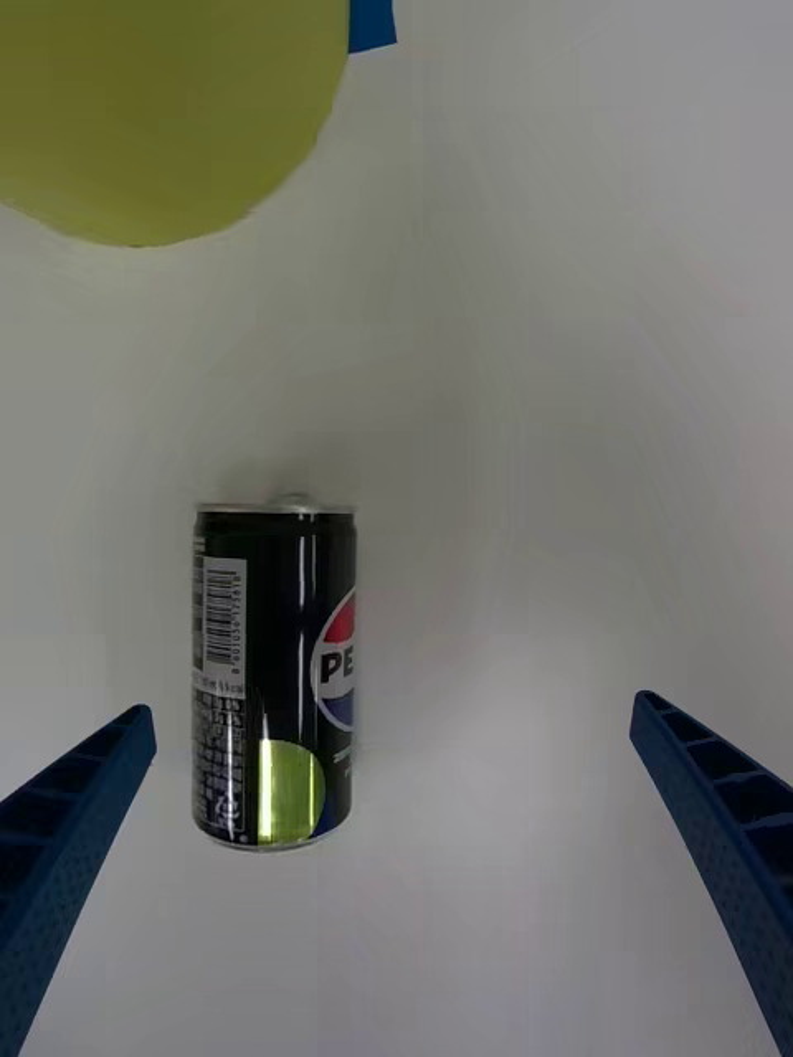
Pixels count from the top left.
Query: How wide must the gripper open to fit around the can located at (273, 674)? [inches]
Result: 2.0
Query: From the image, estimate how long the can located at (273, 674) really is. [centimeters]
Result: 10.2
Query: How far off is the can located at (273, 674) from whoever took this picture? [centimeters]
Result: 18.9
